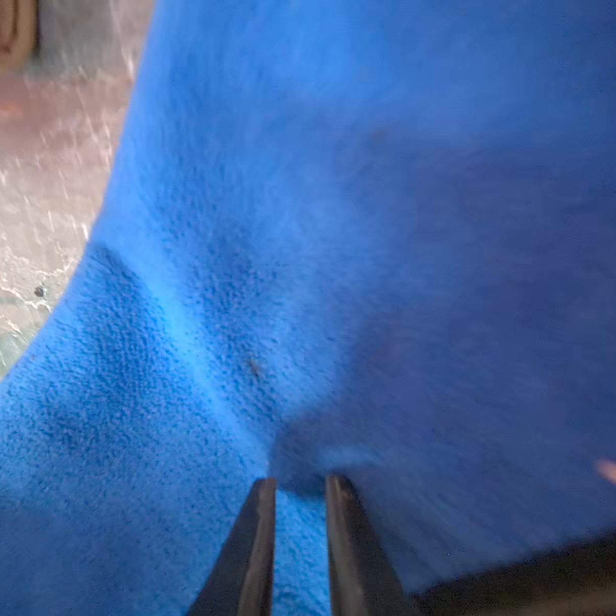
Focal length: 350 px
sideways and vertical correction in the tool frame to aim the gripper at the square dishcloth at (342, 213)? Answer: Shift 0.009m right and 0.071m up.
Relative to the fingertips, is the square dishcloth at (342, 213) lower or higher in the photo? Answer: In the photo, the square dishcloth at (342, 213) appears higher than the fingertips.
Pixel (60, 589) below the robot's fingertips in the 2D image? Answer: Yes.
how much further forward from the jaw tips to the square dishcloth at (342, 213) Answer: Looks like 0.011m.
